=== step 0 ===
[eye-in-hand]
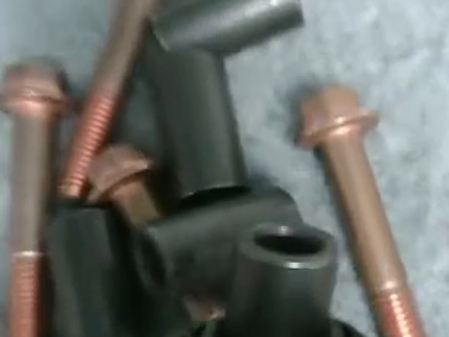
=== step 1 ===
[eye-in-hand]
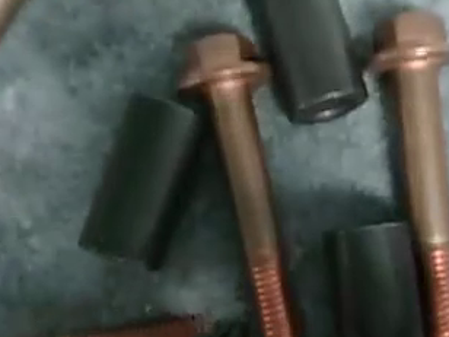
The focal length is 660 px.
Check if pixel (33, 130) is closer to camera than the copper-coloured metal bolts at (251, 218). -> no
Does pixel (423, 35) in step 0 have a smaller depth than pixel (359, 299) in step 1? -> no
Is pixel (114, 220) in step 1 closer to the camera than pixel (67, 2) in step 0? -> yes
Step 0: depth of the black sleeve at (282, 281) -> approximately 0.111 m
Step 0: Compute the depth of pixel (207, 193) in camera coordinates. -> approximately 0.148 m
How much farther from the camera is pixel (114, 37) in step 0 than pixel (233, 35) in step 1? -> 0.029 m
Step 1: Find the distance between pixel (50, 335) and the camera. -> approximately 0.148 m
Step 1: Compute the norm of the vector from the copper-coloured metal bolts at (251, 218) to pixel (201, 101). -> approximately 0.029 m
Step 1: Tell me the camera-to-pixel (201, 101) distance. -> approximately 0.148 m
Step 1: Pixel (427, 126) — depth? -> approximately 0.133 m
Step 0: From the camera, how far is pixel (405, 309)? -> approximately 0.139 m
